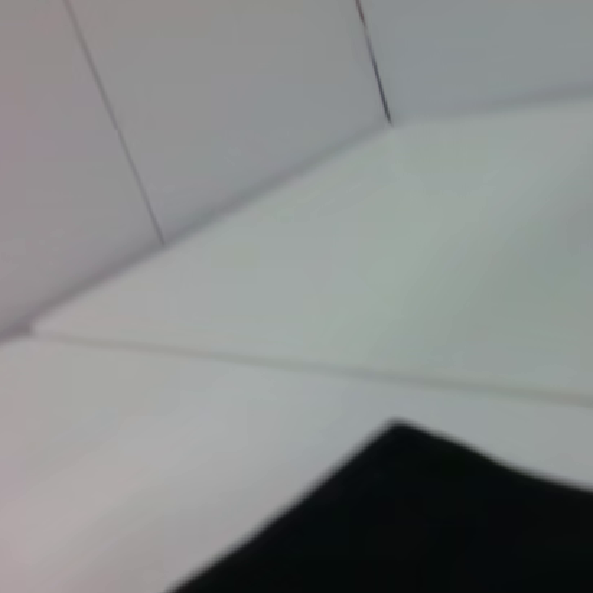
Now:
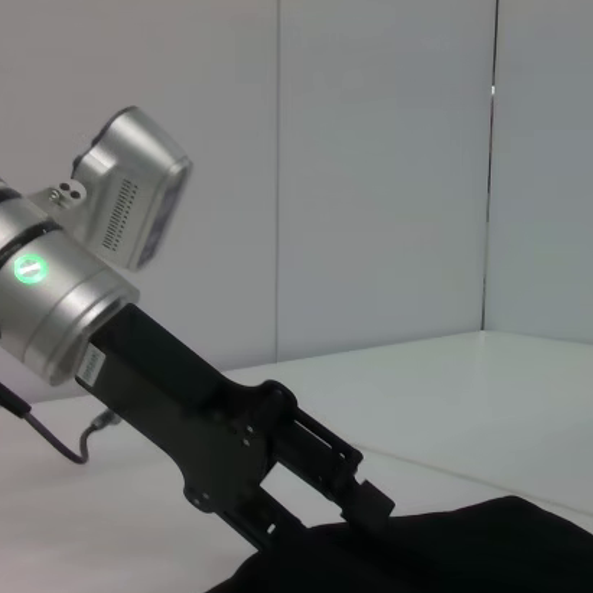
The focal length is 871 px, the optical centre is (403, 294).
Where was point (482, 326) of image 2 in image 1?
[388, 119]
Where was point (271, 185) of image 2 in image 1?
[73, 48]
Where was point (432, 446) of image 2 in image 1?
[330, 327]
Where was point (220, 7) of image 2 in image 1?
out of view
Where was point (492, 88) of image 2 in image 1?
out of view
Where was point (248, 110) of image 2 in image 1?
out of view
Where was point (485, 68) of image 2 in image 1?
out of view
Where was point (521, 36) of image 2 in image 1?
out of view
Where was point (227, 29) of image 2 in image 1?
out of view
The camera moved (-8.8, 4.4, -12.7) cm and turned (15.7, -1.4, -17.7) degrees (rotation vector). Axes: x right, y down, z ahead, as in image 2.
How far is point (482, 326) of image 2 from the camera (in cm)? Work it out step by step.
Same point in image 1: (388, 119)
Lens distortion: small
With the camera's turn undone = (388, 119) rotated by (-15.7, 1.4, 17.7) degrees = (426, 363)
Parallax in x = 426 − 482 = -56 px
Pixels from centre = 426 − 403 = 23 px
Depth = (focal length × move right − pixels from centre × move ahead) / parallax = (871 × (-8.8) − 23 × (-12.7)) / (-56) = (-7664.8 − (-292.1)) / (-56) = -7372.7 / (-56) = 131.7 cm
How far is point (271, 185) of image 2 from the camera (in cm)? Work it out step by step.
Same point in image 1: (73, 48)
Lens distortion: small
With the camera's turn undone = (73, 48) rotated by (-15.7, 1.4, 17.7) degrees = (162, 211)
Parallax in x = 162 − 271 = -109 px
Pixels from centre = 162 − 403 = -241 px
Depth = (focal length × move right − pixels from centre × move ahead) / parallax = (871 × (-8.8) − (-241) × (-12.7)) / (-109) = (-7664.8 − 3060.7) / (-109) = -10725.5 / (-109) = 98.4 cm
